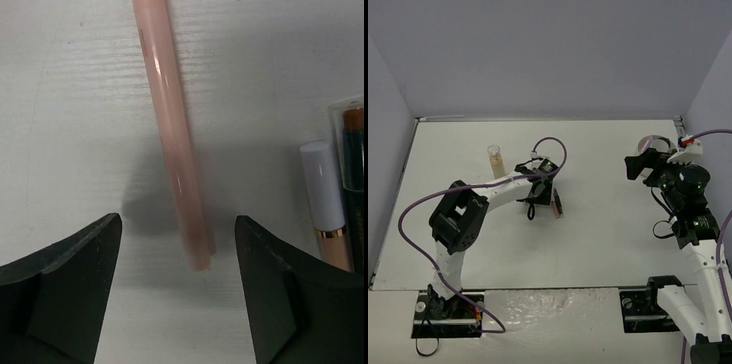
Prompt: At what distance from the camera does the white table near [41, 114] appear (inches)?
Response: 5.6 in

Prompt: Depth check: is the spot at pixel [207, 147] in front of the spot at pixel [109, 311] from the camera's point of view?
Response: yep

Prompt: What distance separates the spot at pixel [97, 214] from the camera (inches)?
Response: 6.2 in

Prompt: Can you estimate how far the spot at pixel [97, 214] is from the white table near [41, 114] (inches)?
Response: 2.2 in

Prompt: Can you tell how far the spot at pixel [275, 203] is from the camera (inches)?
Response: 5.6 in

